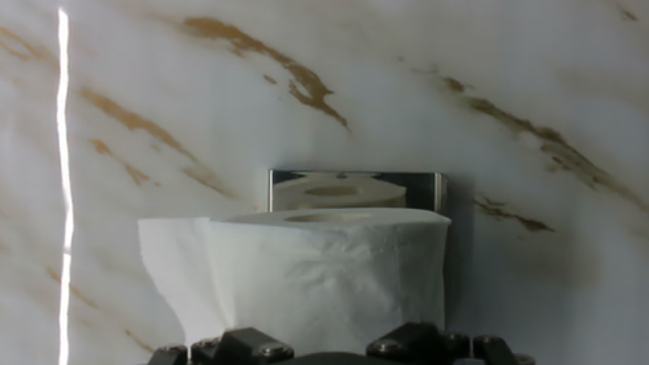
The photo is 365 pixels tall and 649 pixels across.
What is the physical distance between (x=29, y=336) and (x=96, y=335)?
42 millimetres

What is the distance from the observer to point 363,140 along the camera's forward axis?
33.4 cm

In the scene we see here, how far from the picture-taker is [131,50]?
347mm

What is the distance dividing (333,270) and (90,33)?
0.237 m

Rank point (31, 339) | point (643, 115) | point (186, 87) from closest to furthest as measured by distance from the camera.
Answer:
point (643, 115) → point (186, 87) → point (31, 339)

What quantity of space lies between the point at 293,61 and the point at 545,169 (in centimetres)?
15.1

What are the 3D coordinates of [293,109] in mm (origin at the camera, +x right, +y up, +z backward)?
(-18, 42, -338)

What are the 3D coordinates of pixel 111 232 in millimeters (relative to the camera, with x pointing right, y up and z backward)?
(-125, -29, -359)

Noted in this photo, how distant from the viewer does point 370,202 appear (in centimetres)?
33.4

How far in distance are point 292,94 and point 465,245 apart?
12.9 cm

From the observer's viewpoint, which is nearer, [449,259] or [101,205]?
[449,259]

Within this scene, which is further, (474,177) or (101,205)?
(101,205)

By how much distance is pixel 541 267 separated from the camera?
32.8 centimetres

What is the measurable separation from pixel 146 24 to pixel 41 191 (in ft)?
0.386

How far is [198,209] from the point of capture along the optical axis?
0.351 meters

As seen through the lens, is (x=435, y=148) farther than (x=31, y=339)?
No

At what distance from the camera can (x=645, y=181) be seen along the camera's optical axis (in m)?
0.316

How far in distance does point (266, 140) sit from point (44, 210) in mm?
141

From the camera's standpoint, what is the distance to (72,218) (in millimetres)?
361

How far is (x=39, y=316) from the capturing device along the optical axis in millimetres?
370

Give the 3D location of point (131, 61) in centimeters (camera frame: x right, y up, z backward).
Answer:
(-11.1, 7.0, -34.7)

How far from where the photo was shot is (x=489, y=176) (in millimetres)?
327

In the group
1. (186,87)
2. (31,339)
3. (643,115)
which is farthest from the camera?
(31,339)
